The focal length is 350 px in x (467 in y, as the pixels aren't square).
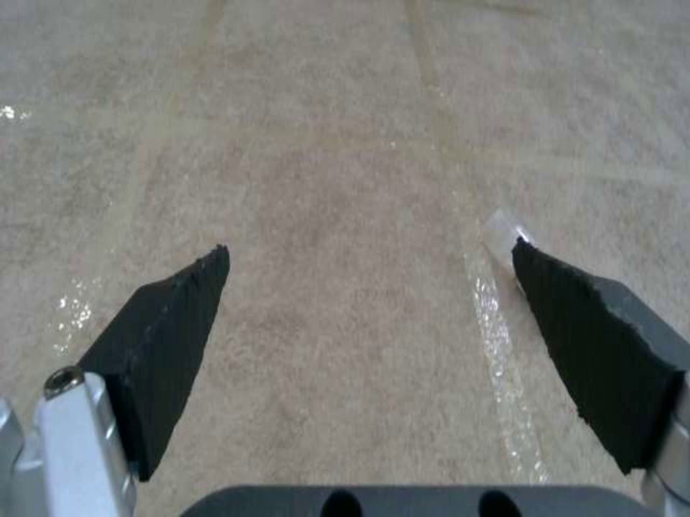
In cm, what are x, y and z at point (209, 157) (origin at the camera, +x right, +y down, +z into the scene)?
(-24.0, -13.3, 61.0)

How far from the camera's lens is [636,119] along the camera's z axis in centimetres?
82.9

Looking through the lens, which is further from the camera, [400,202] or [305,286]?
[400,202]

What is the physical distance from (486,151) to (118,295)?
658 millimetres

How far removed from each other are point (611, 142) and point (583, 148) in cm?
8.3

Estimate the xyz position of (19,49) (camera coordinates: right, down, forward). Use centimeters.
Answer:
(-66.8, -32.2, 71.5)

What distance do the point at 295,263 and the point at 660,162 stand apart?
78.9 centimetres

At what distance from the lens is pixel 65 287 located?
0.453 meters

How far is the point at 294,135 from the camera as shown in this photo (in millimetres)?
665

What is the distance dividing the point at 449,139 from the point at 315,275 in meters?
0.380

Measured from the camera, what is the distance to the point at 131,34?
0.792 meters

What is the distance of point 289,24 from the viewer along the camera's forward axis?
2.933 feet

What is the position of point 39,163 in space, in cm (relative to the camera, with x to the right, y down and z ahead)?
(-49.5, -11.6, 56.1)

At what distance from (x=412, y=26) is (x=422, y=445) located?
860 mm

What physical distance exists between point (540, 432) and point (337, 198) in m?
0.379

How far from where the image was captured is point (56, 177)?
1.806ft

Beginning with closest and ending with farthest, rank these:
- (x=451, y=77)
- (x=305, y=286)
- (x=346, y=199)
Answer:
(x=305, y=286), (x=346, y=199), (x=451, y=77)

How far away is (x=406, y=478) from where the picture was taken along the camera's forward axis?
1.218ft

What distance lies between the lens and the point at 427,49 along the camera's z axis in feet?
2.959

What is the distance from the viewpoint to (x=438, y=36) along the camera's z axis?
94.8 centimetres

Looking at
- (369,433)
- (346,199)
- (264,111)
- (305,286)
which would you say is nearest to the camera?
(369,433)

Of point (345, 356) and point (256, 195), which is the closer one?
point (345, 356)
